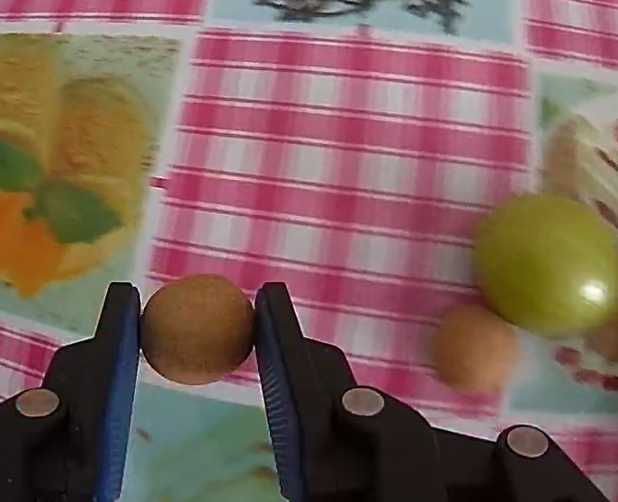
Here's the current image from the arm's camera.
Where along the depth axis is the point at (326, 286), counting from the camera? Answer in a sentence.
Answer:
The depth of the point at (326, 286) is 0.182 metres.
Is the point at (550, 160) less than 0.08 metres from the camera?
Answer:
No
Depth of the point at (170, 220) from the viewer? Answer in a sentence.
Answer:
Looking through the camera, the point at (170, 220) is about 0.188 metres away.
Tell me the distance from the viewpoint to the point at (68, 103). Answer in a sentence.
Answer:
The z-distance from the camera to the point at (68, 103) is 0.196 metres.
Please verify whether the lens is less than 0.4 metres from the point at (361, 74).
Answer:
Yes
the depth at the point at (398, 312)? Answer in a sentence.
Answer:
The range from the camera to the point at (398, 312) is 0.179 metres.
